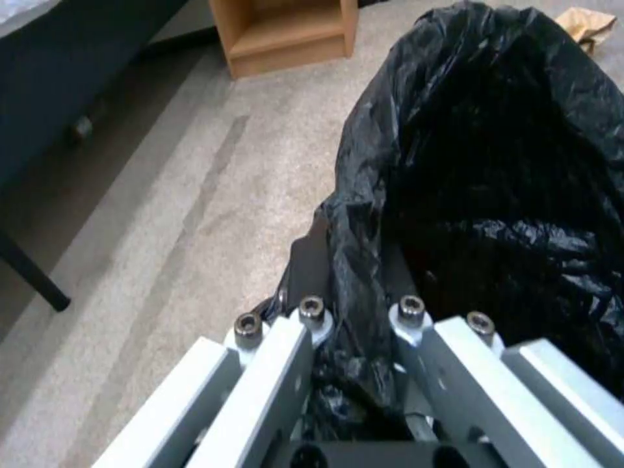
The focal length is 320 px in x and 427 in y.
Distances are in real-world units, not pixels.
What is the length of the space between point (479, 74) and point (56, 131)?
2.302ft

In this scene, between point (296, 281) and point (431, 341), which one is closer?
point (431, 341)

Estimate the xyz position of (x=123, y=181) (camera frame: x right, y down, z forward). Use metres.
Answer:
(-0.500, -0.106, 0.833)

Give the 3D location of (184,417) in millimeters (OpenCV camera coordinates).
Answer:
(-29, 31, 72)

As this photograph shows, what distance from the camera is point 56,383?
507 millimetres

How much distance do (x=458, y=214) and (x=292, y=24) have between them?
3.156 ft

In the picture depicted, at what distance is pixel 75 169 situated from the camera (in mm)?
940

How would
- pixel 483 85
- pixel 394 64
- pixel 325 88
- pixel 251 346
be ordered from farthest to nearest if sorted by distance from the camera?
pixel 325 88 → pixel 483 85 → pixel 394 64 → pixel 251 346

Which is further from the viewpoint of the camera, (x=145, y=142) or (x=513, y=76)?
(x=145, y=142)

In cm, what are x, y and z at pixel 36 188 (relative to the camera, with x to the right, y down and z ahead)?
(-81.7, -10.1, 92.7)

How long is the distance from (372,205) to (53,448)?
1.840 ft

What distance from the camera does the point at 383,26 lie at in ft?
3.302

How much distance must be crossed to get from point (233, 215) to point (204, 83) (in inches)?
23.90

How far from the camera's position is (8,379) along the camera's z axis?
537 mm

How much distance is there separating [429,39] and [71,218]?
0.930 m

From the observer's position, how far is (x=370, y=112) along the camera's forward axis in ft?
0.414

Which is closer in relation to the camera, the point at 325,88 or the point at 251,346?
the point at 251,346

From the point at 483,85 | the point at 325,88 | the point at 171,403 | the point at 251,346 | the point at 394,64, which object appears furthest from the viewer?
the point at 325,88

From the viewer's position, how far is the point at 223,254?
586mm

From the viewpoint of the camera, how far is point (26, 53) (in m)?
0.529

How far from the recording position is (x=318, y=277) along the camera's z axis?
0.371 ft

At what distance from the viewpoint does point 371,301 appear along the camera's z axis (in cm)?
9.8

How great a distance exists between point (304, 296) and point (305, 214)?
492 millimetres
